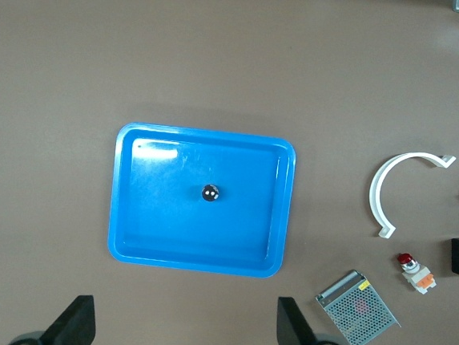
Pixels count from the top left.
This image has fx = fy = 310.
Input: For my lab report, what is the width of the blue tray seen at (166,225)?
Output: 33.4 cm
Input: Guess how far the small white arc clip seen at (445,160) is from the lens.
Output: 58.8 cm
